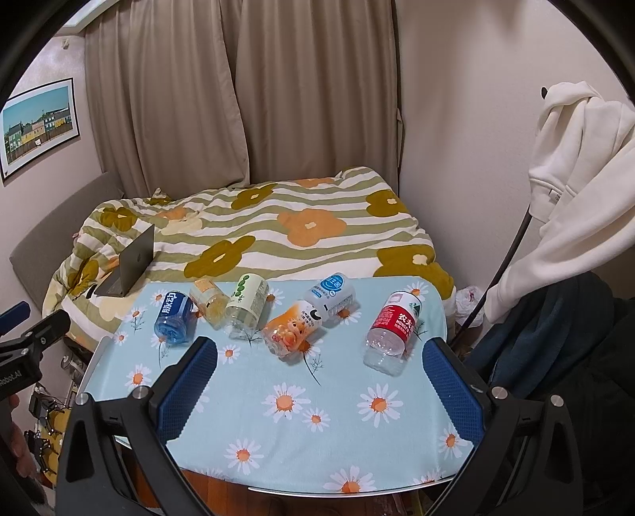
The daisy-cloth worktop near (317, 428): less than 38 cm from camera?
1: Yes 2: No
1
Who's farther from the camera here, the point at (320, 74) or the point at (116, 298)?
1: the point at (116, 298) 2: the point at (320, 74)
2
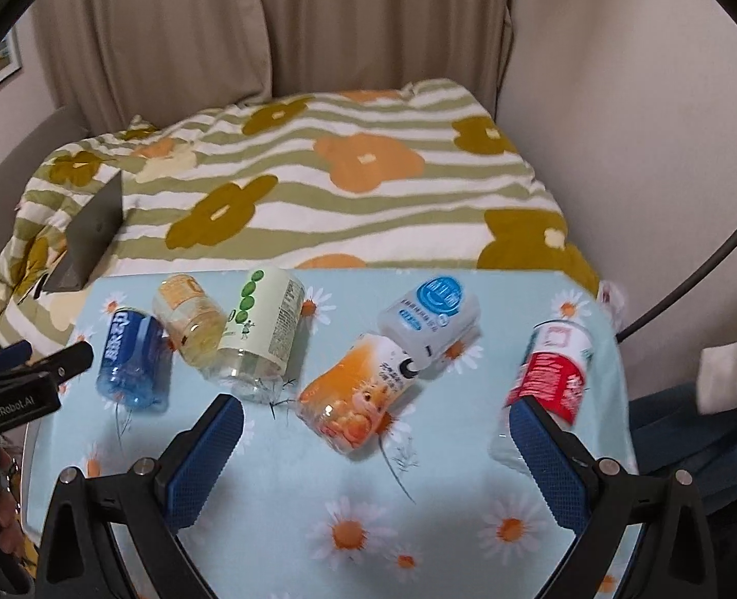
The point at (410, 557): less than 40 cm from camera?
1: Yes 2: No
1
